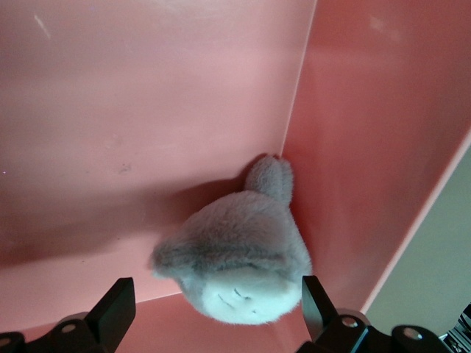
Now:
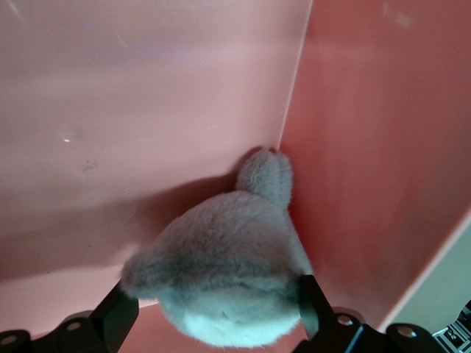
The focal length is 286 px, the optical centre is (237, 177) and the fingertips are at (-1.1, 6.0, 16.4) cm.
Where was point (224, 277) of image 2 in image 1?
[236, 259]
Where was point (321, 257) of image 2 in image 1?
[318, 248]
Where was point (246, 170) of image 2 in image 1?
[253, 173]
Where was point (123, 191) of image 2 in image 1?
[151, 190]
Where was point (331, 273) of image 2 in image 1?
[326, 261]
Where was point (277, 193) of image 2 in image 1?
[280, 192]
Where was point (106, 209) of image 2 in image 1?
[137, 205]
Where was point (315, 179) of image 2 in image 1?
[312, 181]
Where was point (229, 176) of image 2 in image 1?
[239, 178]
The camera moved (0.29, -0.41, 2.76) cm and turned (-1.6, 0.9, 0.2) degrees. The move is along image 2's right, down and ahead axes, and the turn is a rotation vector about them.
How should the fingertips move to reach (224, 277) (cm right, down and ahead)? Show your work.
Same point in image 1: (236, 259)
Lens distortion: small
Corrected for the turn = (236, 259) rotated by (1.6, -0.9, -0.2) degrees = (232, 250)
Parallax in y = 250 - 277 = -27 px
Pixels from centre = 250 - 177 = 73 px
Depth = (focal length * move down - pixels from centre * move ahead) / parallax = (286 * (-0.41) - 73 * 2.76) / (-27) = (-117.26 - 201.48) / (-27) = -318.74 / (-27) = 11.8 cm
Right of the camera = (x - centre x) * depth / focal length = (224 - 237) * 11.8 / 286 = -0.5 cm
Down from the camera = (y - centre y) * depth / focal length = (277 - 177) * 11.8 / 286 = 4.1 cm
From the fingertips = (right, down, depth) - fingertips = (-0.5, 4.1, 11.8) - (-1.1, 6.0, 16.4) = (0.6, -1.9, -4.6) cm
Between the fingers? no
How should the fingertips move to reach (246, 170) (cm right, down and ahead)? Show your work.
Same point in image 1: (253, 173)
Lens distortion: small
Corrected for the turn = (253, 173) rotated by (1.6, -0.9, -0.2) degrees = (248, 165)
Parallax in y = 165 - 170 = -5 px, too small to triangulate
Depth ~ 16.0 cm
Right of the camera = (x - centre x) * depth / focal length = (246 - 237) * 16.0 / 286 = 0.5 cm
Down from the camera = (y - centre y) * depth / focal length = (170 - 177) * 16.0 / 286 = -0.4 cm
From the fingertips = (right, down, depth) - fingertips = (0.5, -0.4, 16.0) - (-1.1, 6.0, 16.4) = (1.6, -6.4, -0.4) cm
Between the fingers? no
